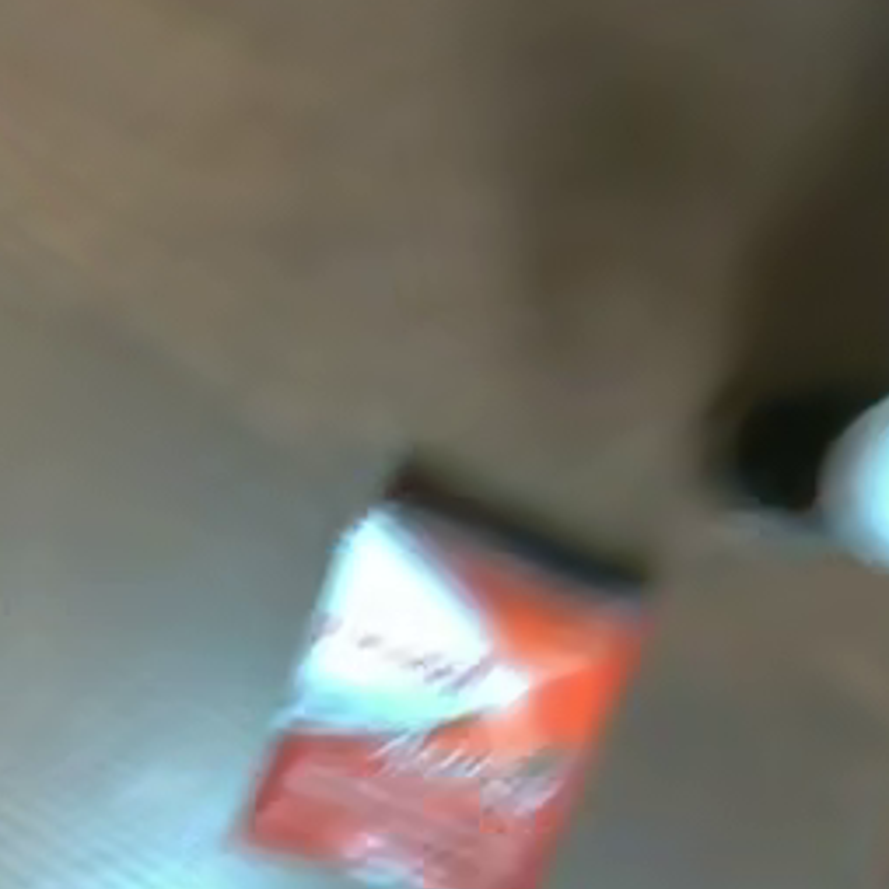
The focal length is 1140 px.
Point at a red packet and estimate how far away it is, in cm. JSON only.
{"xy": [474, 649], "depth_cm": 25.6}
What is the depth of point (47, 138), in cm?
29.7
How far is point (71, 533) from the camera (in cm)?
30.0
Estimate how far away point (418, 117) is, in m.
0.289
